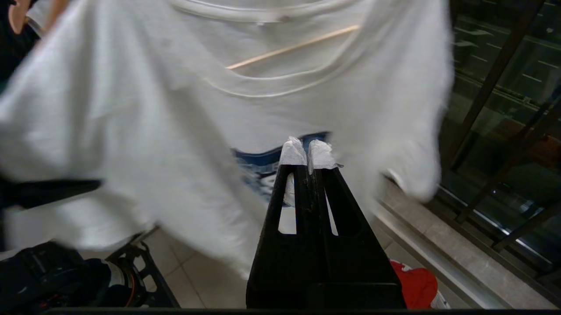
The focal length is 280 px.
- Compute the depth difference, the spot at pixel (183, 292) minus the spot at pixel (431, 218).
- 24.4 cm
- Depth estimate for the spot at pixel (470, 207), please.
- 88.0 cm
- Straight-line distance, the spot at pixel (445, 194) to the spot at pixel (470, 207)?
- 10.2 cm
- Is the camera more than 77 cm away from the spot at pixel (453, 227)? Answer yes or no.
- yes
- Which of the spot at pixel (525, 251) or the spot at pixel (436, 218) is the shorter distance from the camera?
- the spot at pixel (525, 251)
